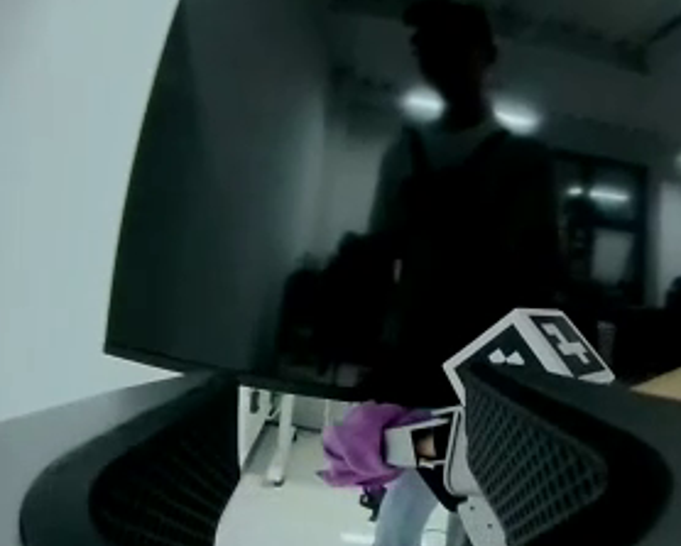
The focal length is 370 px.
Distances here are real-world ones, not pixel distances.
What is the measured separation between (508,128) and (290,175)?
0.756 ft

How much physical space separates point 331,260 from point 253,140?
142mm

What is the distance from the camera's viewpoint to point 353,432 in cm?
34.4

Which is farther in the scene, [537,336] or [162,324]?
[162,324]

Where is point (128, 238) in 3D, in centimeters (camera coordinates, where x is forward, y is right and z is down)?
(35.4, -21.7, -2.8)

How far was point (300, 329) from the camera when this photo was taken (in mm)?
357

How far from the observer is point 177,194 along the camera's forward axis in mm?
352

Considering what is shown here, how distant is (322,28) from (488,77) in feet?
0.62

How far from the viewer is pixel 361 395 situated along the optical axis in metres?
0.36

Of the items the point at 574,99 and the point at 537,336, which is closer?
the point at 537,336

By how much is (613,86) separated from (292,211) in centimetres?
40.1

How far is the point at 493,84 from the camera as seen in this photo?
0.34 metres

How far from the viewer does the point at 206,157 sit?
34.9 centimetres

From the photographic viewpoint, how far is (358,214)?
34.9cm

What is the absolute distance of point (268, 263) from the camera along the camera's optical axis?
0.35 meters

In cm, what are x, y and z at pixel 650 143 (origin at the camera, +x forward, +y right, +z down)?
(33.8, 36.9, -13.6)

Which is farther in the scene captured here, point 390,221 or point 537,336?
point 390,221

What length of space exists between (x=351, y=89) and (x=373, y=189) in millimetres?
108

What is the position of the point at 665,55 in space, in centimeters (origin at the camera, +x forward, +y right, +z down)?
(33.2, 43.6, -26.5)

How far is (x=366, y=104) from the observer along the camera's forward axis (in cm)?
34.3

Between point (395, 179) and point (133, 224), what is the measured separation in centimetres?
27.0
